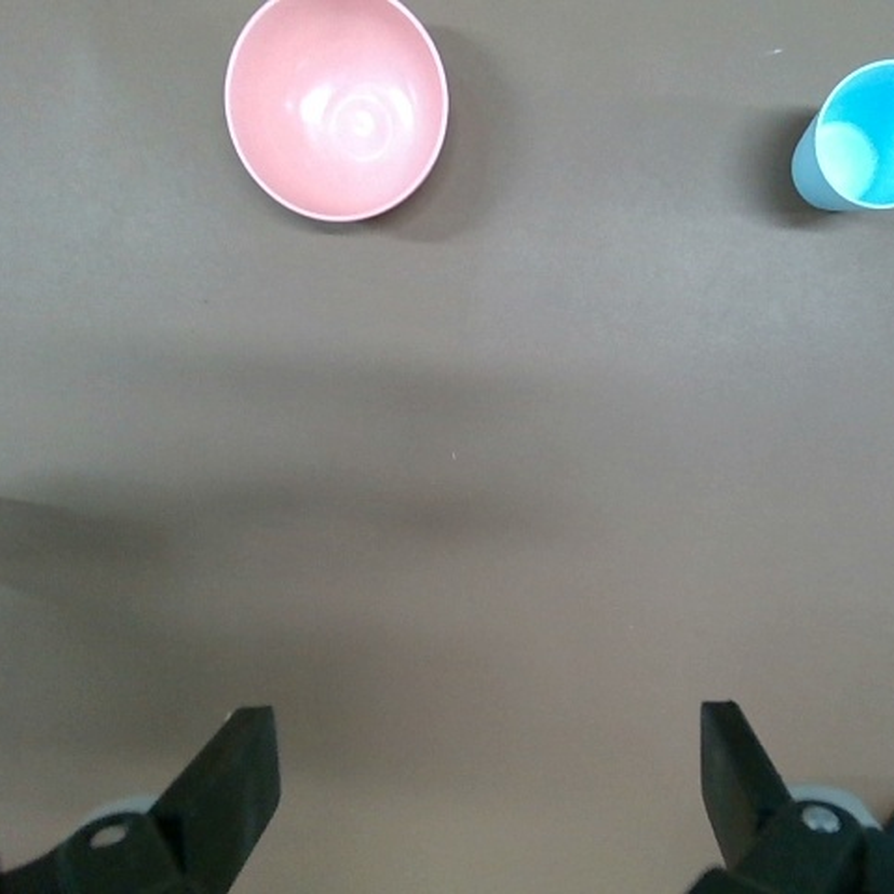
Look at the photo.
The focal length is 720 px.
Operator: How much up-down offset separates the blue cup at (x=880, y=144) from the TCP's approach line in the tool frame (centimeters)? Number only. Count up as positive.
Robot: 21.7
Operator: For alignment with the blue cup at (x=880, y=144), is a rightward move of the end effector required? (yes/no)
Robot: yes
Operator: Is the blue cup at (x=880, y=144) beyond where the jaws end up after a 60 cm advance along their pointing direction? (yes/no)
Robot: no
